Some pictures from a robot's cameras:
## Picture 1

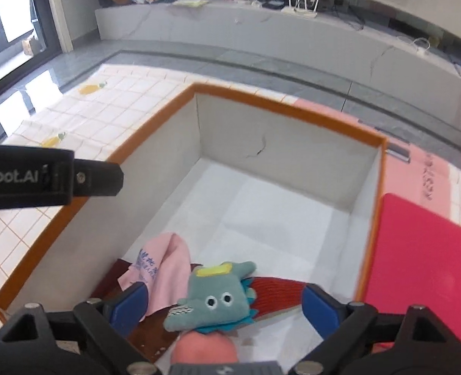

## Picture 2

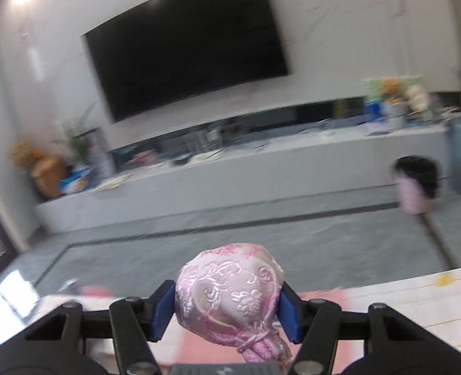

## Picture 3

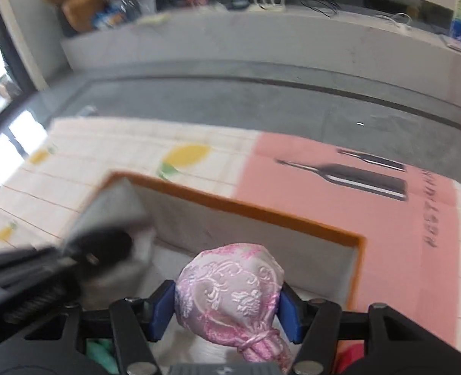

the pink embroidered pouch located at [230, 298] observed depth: 11.5 centimeters
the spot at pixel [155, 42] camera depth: 156.7 centimeters
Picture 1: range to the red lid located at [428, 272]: 15.1 centimeters
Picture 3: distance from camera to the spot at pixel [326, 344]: 6.3 centimeters
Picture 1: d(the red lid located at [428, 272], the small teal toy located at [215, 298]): 16.0 centimeters
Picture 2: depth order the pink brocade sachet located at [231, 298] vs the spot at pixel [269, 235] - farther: the spot at pixel [269, 235]
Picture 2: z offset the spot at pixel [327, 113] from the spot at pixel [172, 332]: 116.8 centimeters
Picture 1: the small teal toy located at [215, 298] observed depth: 20.9 centimeters
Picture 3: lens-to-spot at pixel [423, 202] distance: 29.6 centimeters
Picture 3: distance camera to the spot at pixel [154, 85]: 147.0 centimeters
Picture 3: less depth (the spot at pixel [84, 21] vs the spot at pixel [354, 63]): the spot at pixel [354, 63]
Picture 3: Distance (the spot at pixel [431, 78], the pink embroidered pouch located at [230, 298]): 154.0 centimeters
